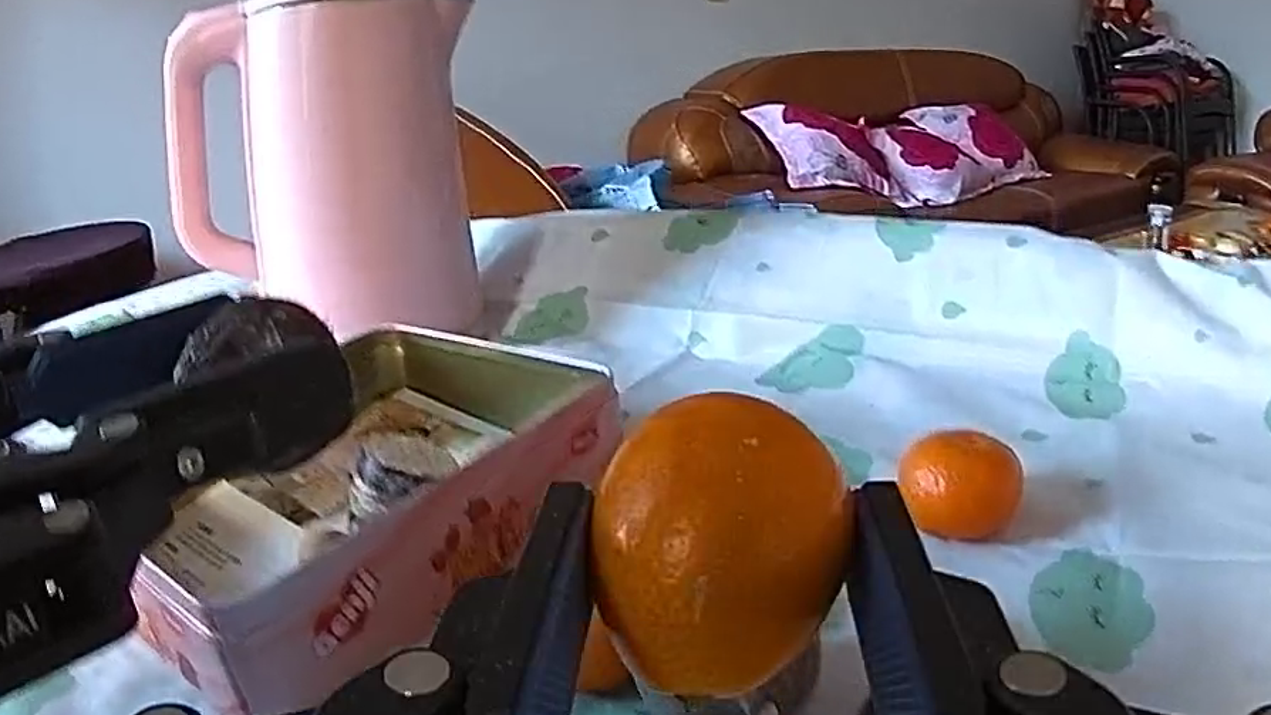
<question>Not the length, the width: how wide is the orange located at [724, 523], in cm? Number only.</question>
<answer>3.3</answer>
